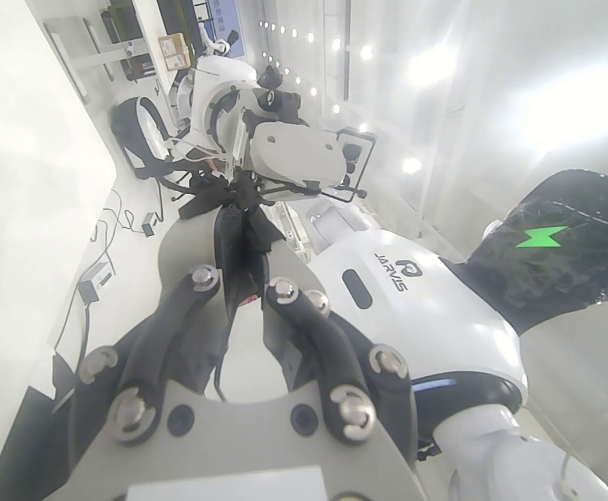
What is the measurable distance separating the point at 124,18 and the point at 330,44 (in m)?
4.932

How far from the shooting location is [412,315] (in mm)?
420

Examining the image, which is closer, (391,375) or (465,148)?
(391,375)

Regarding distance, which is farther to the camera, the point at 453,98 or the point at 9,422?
the point at 453,98

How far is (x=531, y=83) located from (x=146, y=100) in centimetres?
422.9

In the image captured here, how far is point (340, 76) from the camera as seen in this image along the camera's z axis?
19.600ft

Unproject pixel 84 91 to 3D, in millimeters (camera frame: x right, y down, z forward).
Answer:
(-1544, -1115, 1643)

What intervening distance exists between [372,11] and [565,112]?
135.73 inches

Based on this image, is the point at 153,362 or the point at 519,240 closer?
the point at 153,362

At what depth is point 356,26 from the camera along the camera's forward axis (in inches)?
209.45

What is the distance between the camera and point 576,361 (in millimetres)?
4310

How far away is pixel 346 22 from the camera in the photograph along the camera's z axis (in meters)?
5.474

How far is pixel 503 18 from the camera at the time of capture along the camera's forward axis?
11.733 feet

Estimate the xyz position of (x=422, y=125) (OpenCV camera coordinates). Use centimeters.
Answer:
(185.6, -207.0, 490.3)

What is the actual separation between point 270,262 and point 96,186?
69.7cm

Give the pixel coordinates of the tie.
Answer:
[218,377]

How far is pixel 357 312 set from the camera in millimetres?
439

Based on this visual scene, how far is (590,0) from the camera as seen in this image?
3.027m
